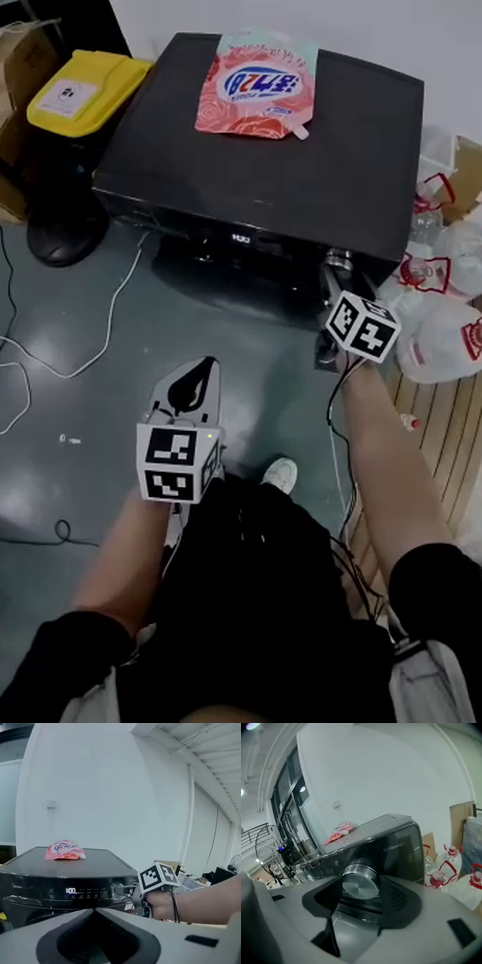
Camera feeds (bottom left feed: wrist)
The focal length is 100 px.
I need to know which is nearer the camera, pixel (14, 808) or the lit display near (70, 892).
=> lit display near (70, 892)
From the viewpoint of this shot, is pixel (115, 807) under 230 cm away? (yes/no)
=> Yes
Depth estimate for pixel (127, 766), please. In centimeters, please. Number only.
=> 108.6
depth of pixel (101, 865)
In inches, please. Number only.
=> 18.2
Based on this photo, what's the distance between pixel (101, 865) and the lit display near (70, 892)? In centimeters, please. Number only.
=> 19.5
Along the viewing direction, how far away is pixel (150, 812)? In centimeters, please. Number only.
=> 129.7
